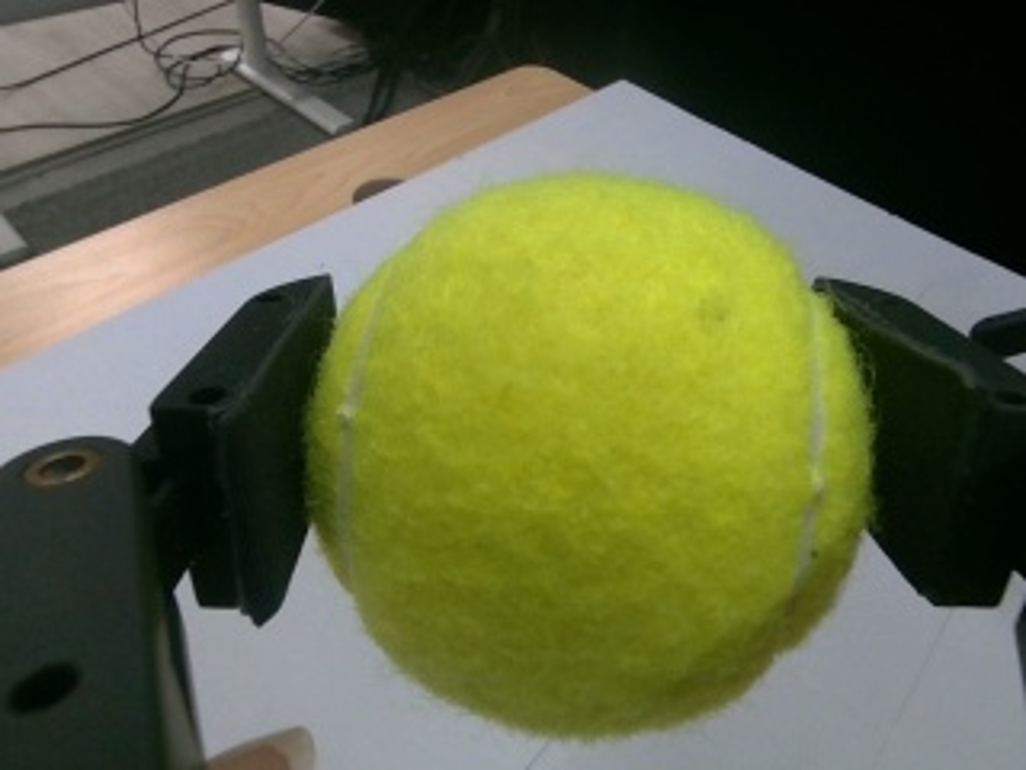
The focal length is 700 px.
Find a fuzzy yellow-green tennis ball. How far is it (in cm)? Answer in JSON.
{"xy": [588, 421], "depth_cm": 7.1}
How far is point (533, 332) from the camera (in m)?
0.073
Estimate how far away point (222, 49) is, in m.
1.996
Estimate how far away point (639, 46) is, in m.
1.396
